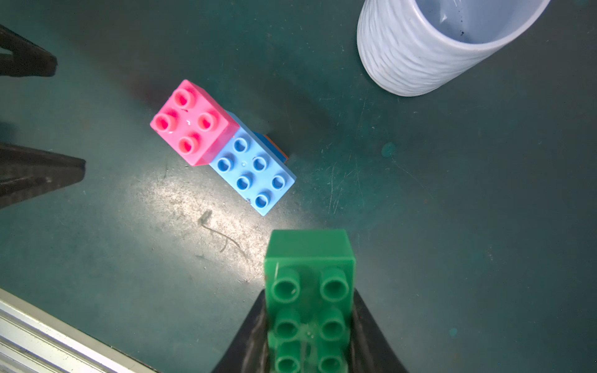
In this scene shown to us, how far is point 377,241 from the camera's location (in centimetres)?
22.9

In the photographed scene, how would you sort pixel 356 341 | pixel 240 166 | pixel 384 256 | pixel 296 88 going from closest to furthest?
pixel 356 341
pixel 240 166
pixel 296 88
pixel 384 256

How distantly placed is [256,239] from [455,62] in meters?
0.22

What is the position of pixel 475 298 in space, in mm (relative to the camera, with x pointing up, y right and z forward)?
(-122, 196, 236)

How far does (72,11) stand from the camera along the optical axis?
0.20m

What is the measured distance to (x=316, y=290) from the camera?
0.07 meters

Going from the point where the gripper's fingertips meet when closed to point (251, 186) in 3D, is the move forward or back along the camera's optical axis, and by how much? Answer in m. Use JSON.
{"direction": "forward", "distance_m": 0.044}

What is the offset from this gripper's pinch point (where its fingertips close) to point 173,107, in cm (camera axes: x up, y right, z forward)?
(9.1, -7.3, 2.2)

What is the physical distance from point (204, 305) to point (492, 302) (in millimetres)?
327

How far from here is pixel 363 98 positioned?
211mm

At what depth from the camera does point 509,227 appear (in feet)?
0.74

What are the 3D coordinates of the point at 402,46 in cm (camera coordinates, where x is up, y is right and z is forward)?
(8.7, 6.8, 14.2)

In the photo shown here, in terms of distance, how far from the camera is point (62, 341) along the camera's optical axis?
0.24 meters

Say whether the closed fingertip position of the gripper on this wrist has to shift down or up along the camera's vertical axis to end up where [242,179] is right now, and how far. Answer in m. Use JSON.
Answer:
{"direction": "up", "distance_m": 0.053}

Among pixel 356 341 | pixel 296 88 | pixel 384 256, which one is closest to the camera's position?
pixel 356 341

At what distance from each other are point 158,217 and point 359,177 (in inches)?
8.66

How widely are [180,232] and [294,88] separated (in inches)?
7.41

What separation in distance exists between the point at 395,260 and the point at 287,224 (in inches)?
4.91

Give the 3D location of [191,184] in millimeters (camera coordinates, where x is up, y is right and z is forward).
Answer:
(-1, -118, 222)

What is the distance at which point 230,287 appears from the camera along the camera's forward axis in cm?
23.6

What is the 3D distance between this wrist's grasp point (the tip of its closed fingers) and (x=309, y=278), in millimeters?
34

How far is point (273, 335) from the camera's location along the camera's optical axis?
0.07m

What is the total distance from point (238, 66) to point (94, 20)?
0.476ft

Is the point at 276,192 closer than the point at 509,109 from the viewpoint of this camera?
Yes

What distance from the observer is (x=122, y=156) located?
0.719 ft

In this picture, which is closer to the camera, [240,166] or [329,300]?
[329,300]

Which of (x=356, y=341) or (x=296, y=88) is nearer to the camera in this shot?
(x=356, y=341)
